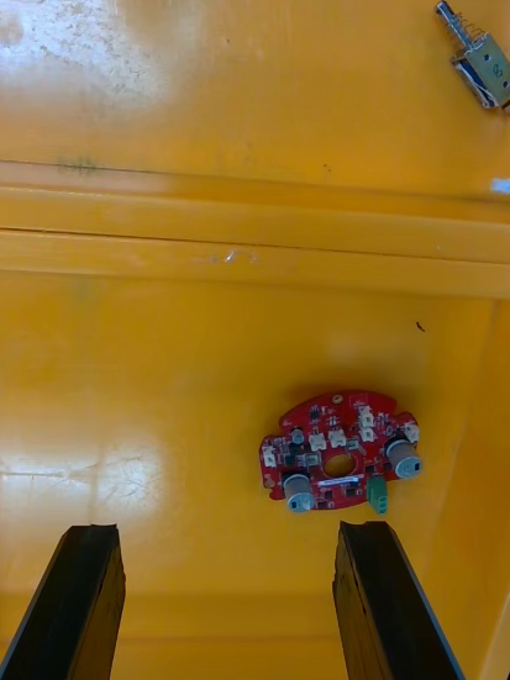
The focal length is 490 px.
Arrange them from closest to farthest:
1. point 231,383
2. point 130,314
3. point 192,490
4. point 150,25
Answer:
point 150,25 → point 130,314 → point 231,383 → point 192,490

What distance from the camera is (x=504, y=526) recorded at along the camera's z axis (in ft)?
0.879

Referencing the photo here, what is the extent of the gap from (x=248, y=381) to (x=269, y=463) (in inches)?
1.89

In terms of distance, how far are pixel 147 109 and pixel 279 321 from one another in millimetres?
123

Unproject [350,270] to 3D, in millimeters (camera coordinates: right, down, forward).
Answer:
(36, -27, 187)

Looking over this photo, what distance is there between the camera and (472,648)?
29.4 centimetres

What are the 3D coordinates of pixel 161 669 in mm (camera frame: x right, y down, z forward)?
(-62, 217, 328)

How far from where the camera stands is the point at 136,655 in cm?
33.0

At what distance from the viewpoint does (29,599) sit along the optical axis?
1.025ft

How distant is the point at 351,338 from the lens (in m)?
0.269

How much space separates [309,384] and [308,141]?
0.129 meters

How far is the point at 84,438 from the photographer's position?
0.893 feet

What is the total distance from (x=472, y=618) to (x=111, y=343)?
259mm

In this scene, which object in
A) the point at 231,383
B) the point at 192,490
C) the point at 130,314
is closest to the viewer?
the point at 130,314

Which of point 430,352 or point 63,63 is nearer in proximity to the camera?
point 63,63

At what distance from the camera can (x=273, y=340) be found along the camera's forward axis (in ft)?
0.864

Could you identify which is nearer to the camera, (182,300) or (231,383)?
(182,300)

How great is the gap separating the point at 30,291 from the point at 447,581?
0.997 feet

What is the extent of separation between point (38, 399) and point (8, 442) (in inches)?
1.32

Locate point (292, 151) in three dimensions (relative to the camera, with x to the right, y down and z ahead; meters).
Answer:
(0.018, -0.091, 0.228)

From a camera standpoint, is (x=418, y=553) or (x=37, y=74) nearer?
(x=37, y=74)

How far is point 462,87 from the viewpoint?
8.92 inches

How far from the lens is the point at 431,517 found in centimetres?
32.3
